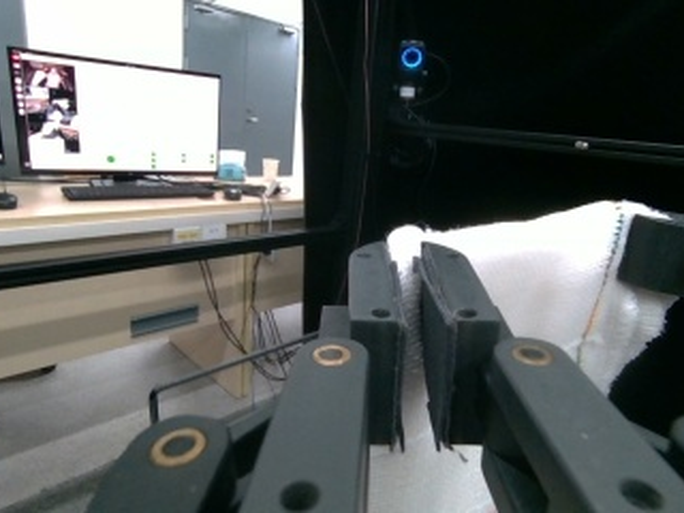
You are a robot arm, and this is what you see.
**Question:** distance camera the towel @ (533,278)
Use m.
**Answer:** Roughly 0.129 m

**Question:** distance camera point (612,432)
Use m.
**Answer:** Roughly 0.052 m

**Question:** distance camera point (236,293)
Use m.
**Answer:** Roughly 1.601 m

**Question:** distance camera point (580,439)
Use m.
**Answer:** Roughly 0.052 m

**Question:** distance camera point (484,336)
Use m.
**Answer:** Roughly 0.077 m

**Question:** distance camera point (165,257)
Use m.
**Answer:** Roughly 1.048 m

